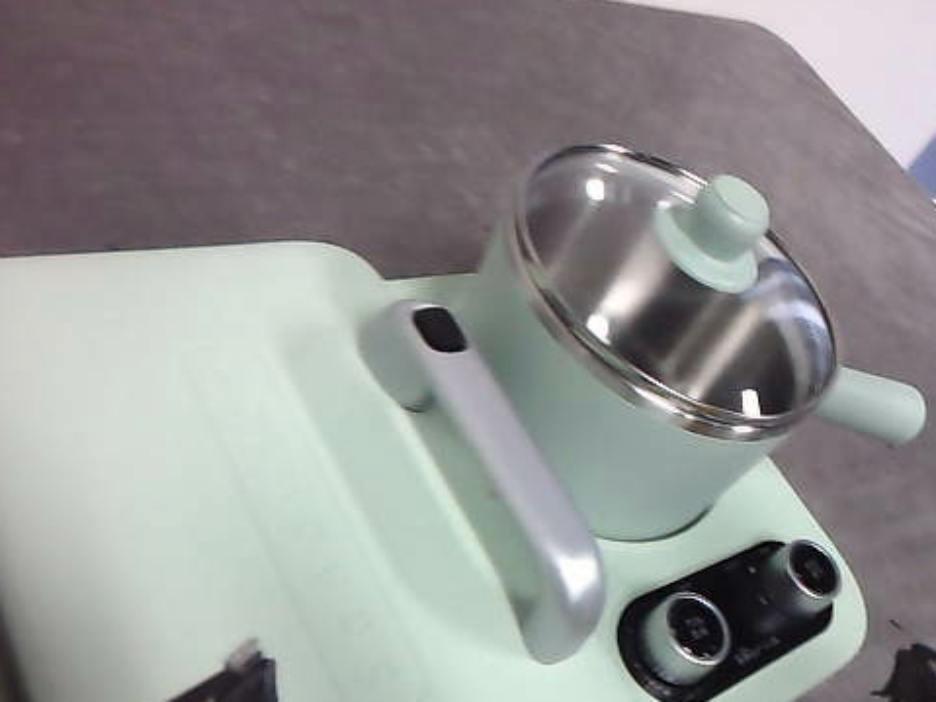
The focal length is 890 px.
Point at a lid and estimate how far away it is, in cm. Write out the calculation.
Position in the image: (657, 266)
Edge pixels: (550, 157), (805, 411)
Size in the image = √((805 - 550)² + (411 - 157)²) = 360 px
Actual size ≈ 15.1 cm
Distance from the camera = focal length · actual size / size in the image = 890 · 15.1 / 360 = 37.3 cm
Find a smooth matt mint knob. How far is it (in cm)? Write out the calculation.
Position in the image: (710, 233)
Edge pixels: (679, 264), (767, 210)
Size in the image = √((767 - 679)² + (264 - 210)²) = 103 px
Actual size ≈ 4.1 cm
Distance from the camera = focal length · actual size / size in the image = 890 · 4.1 / 103 = 35.4 cm
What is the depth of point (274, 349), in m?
0.33
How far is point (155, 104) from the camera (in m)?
0.50
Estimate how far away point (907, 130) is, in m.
1.53
